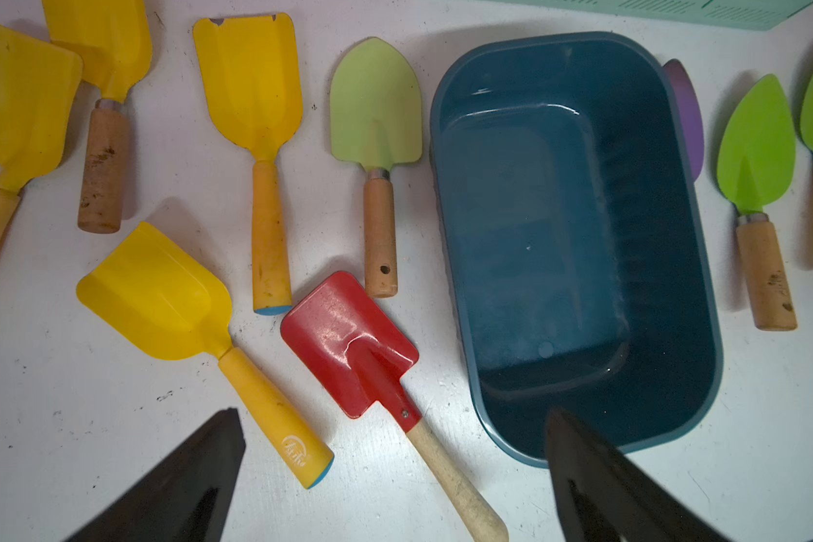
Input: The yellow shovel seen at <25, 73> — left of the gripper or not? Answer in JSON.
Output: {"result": true}
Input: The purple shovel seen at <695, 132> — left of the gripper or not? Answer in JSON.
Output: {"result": false}
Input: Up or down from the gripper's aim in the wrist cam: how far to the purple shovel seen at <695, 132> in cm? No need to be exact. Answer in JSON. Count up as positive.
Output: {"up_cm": 4}
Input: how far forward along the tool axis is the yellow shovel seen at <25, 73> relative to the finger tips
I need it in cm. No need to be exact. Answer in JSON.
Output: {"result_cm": 18}
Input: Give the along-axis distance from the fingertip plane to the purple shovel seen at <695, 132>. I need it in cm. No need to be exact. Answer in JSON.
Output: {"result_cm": 23}
